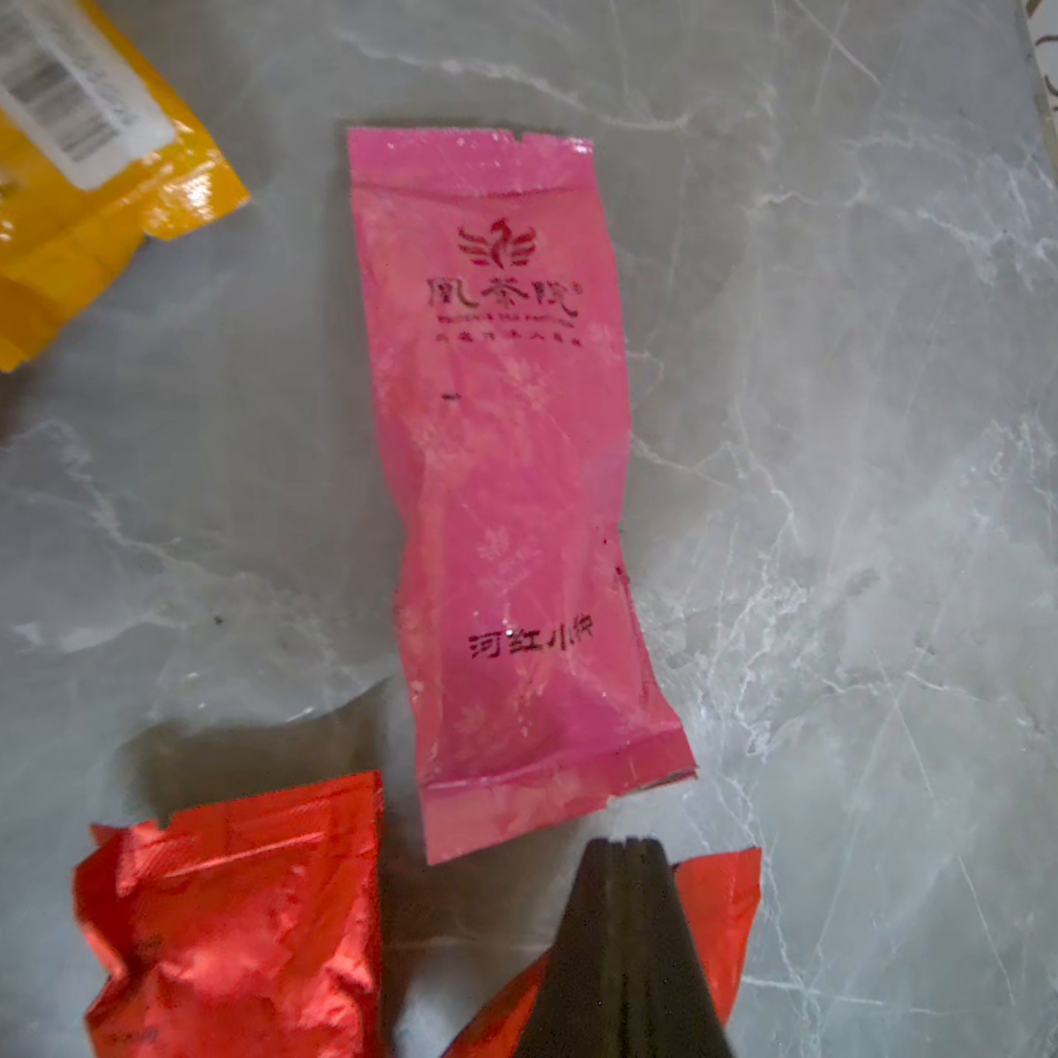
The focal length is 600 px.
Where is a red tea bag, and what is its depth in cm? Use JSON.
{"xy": [550, 729], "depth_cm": 11.1}
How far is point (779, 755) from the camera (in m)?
0.182
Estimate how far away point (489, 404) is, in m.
0.110
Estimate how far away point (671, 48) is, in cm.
15.7
